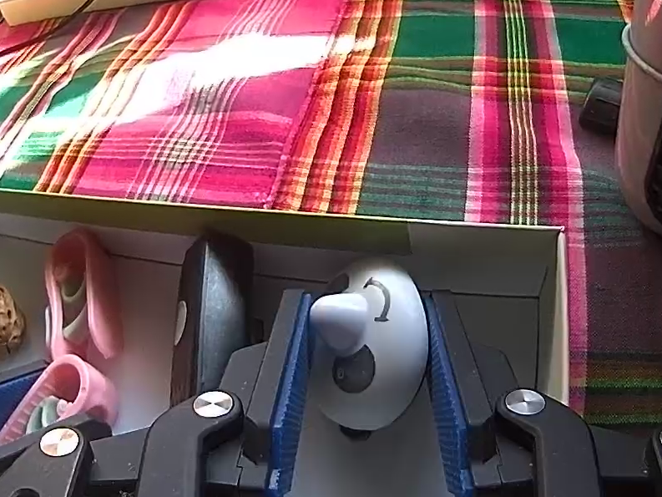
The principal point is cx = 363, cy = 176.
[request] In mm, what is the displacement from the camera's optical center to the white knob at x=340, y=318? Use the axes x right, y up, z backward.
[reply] (-5, -31, -109)
